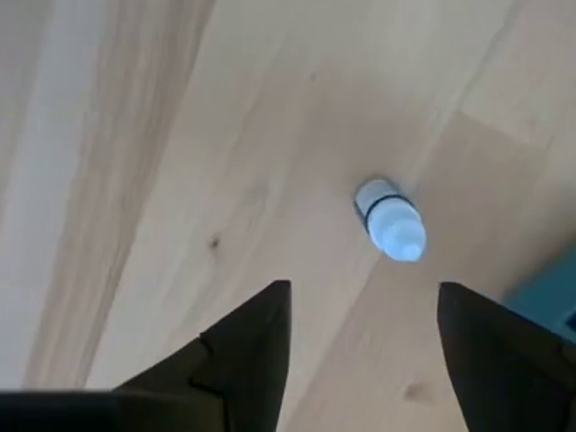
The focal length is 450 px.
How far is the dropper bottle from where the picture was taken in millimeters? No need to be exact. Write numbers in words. one hundred forty-three millimetres
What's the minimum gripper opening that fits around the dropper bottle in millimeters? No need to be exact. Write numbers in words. eighteen millimetres
